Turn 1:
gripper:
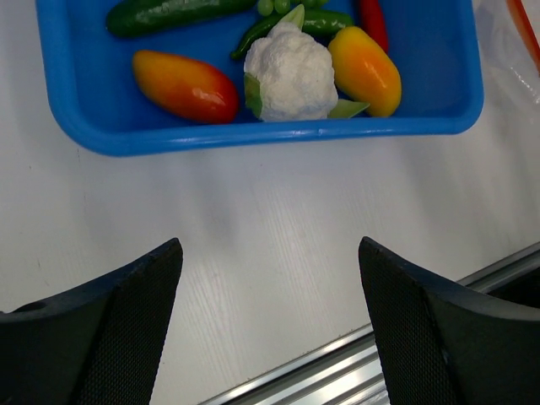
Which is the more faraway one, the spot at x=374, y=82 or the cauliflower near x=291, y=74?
the spot at x=374, y=82
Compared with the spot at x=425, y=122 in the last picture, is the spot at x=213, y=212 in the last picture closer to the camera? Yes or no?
no
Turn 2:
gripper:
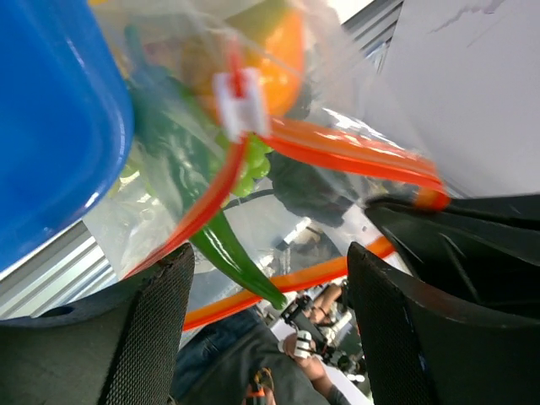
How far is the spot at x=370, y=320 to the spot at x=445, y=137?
0.591 m
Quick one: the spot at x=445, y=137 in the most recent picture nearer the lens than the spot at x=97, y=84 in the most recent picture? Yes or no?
no
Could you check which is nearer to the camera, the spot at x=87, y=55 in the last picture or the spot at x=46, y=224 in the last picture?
the spot at x=87, y=55 in the last picture
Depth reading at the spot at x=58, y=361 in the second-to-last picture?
0.064 m
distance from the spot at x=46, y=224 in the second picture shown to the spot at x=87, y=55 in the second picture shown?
0.067 m
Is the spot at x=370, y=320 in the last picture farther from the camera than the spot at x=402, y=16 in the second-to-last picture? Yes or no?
no
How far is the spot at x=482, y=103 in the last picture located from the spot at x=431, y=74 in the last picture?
0.091 m
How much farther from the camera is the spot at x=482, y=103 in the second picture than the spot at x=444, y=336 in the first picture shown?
0.433 m
